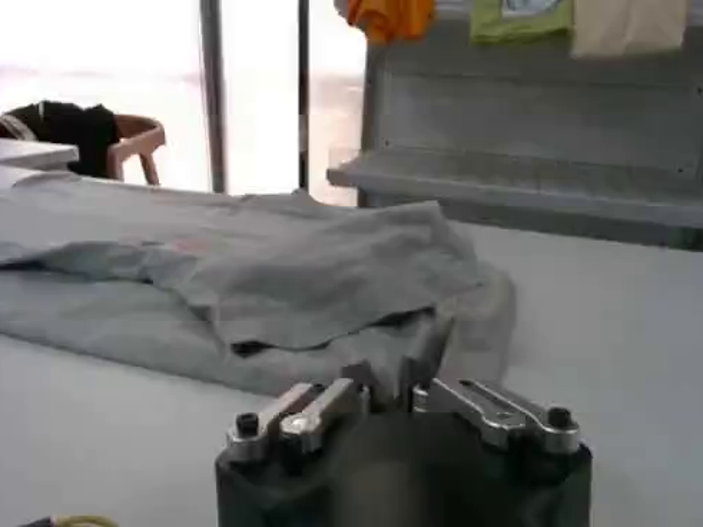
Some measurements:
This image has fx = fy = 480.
### Please tell me the depth of point 437,59 as seen from the camera.
Point 437,59 sits about 4.3 feet away.

### As seen in the photo, which lies farther from the camera: point 209,29 or point 687,146?
Point 209,29 is the farther one.

### Which one is more in the foreground, point 559,65 or point 206,106?
That would be point 559,65.

### How far is point 287,153 from me, looking through this camera?
Maybe 5.9 feet.

